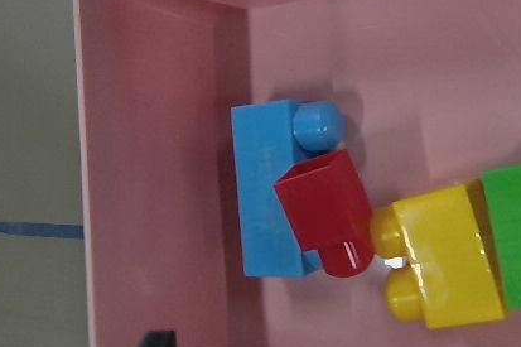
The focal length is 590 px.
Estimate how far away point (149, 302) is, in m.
0.317
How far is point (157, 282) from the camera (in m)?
0.323
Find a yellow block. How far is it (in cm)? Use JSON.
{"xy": [448, 287], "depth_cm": 27.3}
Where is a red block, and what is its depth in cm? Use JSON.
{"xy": [322, 193], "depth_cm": 28.4}
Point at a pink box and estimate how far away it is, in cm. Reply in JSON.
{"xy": [498, 10], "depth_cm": 29.4}
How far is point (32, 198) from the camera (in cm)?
45.7
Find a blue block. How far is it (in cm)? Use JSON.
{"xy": [274, 133], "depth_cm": 31.5}
